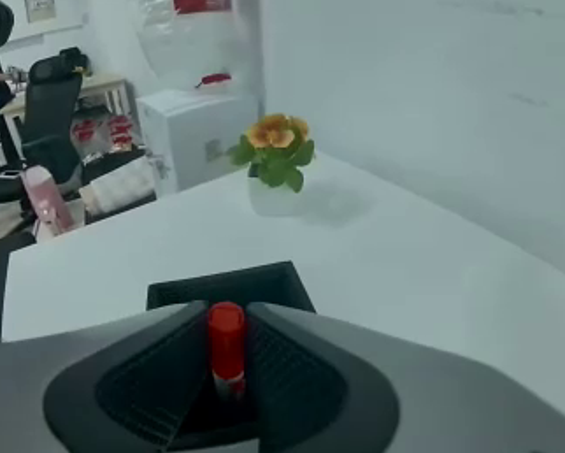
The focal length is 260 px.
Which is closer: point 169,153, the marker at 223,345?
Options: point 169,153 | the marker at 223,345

the marker at 223,345

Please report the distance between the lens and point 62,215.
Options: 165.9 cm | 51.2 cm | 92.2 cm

92.2 cm

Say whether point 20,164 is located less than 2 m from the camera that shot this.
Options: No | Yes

Yes

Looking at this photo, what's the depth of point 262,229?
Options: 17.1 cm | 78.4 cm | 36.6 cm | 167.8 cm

36.6 cm

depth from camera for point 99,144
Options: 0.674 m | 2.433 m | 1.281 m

1.281 m

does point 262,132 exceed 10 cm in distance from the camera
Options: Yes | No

Yes

